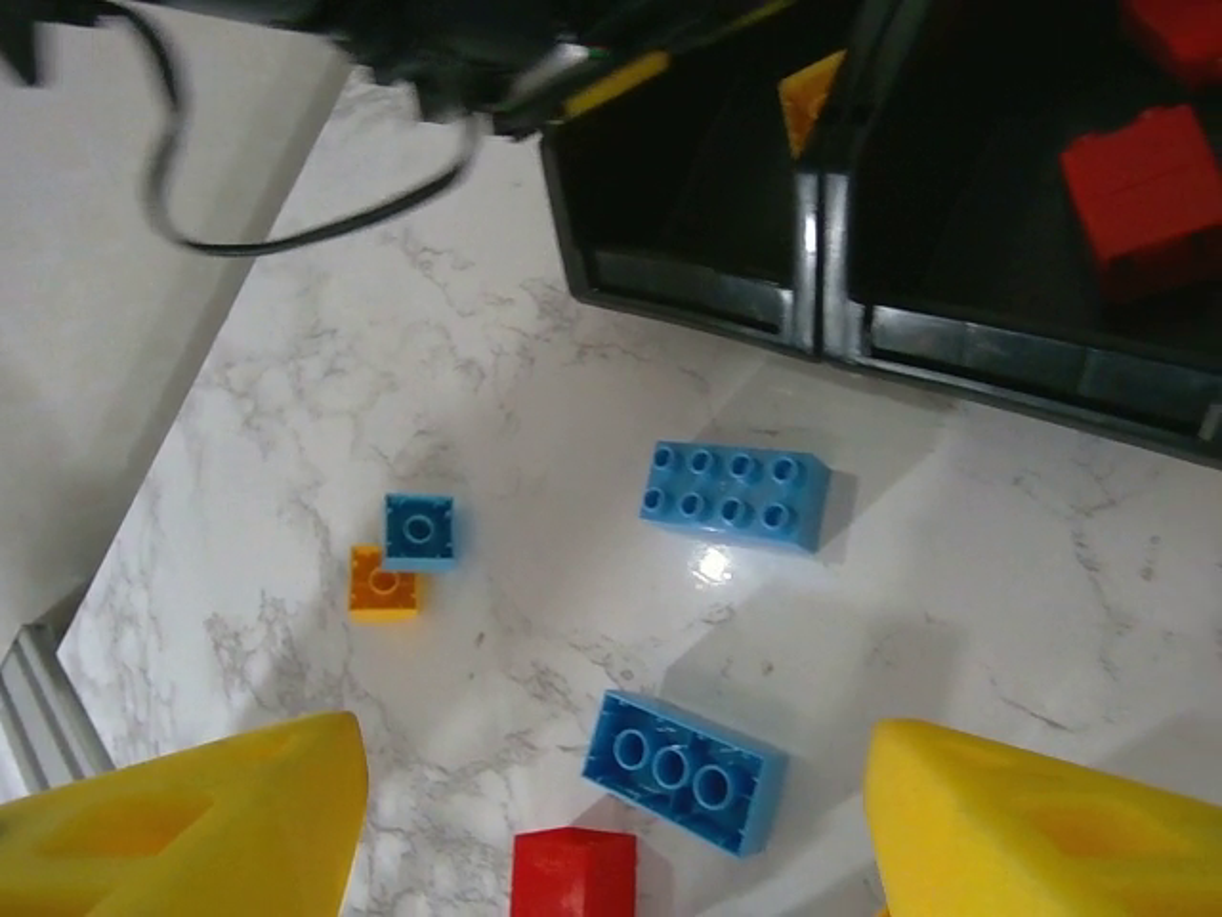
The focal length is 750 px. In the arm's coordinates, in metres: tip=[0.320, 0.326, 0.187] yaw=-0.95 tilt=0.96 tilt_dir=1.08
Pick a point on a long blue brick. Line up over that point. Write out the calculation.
Long blue brick: at (737, 495)
Going straight down, the gripper lands at: (921, 768)
Gap right in the image ≈ -0.044 m
Gap up in the image ≈ 0.089 m
Image right, in the arm's axes = (cos(yaw), sin(yaw)) = (cos(-0.95), sin(-0.95)) = (0.582, -0.813)
Image up, in the arm's axes = (-sin(yaw), cos(yaw)) = (0.813, 0.582)
Move = gap right · image right + gap up · image up = -0.044 · (0.582, -0.813) + 0.089 · (0.813, 0.582) = (0.047, 0.088) m
Target = tip + move = (0.320, 0.326) + (0.047, 0.088) = (0.367, 0.414) m
Distance to move = √(0.047² + 0.088²) = 0.100 m
Lined up already (within 0.02 m)? 0.100 ≥ 0.02, so no
